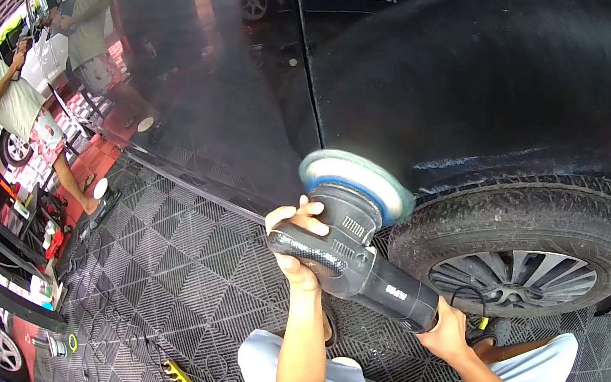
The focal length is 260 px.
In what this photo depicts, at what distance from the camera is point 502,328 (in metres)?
0.596

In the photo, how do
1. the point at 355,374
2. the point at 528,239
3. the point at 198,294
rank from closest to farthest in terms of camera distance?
the point at 528,239 → the point at 355,374 → the point at 198,294

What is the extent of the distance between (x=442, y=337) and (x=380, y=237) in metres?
0.314

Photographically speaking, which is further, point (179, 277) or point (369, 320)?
point (179, 277)

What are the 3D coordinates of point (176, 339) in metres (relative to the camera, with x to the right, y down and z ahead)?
(-0.561, 0.620, 0.858)

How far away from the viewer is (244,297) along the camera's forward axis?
90.7 cm

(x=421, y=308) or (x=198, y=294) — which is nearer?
(x=421, y=308)

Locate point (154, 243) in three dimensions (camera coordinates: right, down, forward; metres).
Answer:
(-0.763, 0.267, 1.117)

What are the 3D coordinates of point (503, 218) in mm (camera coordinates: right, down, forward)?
(284, 45, 293)

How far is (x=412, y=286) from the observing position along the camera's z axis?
12.44 inches

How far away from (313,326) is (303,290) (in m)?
0.063

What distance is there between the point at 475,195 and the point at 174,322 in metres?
1.139

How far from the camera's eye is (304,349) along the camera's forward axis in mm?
314

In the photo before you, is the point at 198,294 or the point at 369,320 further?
the point at 198,294

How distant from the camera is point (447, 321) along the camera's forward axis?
325 mm

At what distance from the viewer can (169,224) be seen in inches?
45.38

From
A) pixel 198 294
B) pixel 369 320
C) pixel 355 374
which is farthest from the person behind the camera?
pixel 198 294

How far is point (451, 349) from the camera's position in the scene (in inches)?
12.11

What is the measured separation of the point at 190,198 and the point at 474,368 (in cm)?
127.6

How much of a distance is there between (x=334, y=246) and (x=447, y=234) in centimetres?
23.4

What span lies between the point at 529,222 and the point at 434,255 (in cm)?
20.4

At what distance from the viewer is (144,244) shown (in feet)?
3.700

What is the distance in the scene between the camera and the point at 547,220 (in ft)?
0.795
